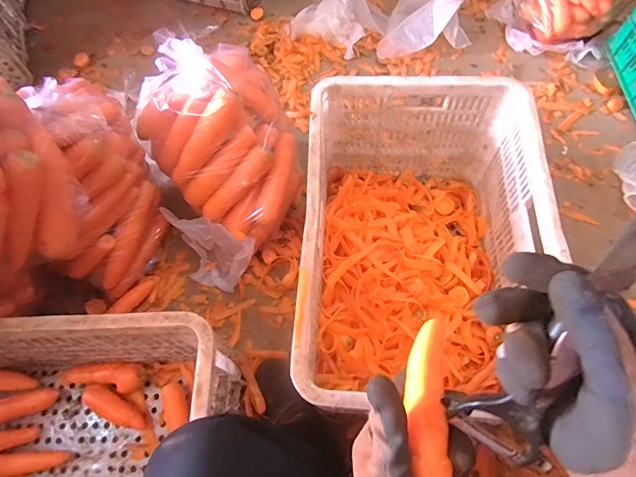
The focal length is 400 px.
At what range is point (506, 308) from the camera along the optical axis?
0.23 metres

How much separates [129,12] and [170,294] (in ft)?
2.99

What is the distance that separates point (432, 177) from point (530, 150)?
0.29m

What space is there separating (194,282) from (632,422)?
28.38 inches

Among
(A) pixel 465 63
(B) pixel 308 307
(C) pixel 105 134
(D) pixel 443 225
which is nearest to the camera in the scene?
(B) pixel 308 307

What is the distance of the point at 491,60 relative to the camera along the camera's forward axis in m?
1.05

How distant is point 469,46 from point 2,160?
108.1 centimetres

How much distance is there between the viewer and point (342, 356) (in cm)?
63.3

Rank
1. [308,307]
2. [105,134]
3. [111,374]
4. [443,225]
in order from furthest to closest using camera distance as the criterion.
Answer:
[443,225]
[111,374]
[105,134]
[308,307]

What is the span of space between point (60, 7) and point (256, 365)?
4.032 feet

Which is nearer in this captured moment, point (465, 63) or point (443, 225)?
point (443, 225)

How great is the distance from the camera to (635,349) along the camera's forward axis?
0.22 metres

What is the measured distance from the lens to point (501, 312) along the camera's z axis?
0.769 feet

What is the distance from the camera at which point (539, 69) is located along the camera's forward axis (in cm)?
102.4

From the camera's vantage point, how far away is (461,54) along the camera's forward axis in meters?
1.06

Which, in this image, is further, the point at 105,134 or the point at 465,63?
the point at 465,63

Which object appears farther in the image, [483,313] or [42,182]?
[42,182]

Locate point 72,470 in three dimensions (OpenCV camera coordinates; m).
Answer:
(-0.404, 0.382, 0.650)

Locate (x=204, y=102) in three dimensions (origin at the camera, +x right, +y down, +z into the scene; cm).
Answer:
(-19.5, -23.3, 67.6)

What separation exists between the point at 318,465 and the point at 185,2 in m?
1.30

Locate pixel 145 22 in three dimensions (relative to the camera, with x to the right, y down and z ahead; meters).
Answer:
(-0.503, -0.630, 1.152)

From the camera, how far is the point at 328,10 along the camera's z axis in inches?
41.91

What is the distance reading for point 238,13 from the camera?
3.743 feet
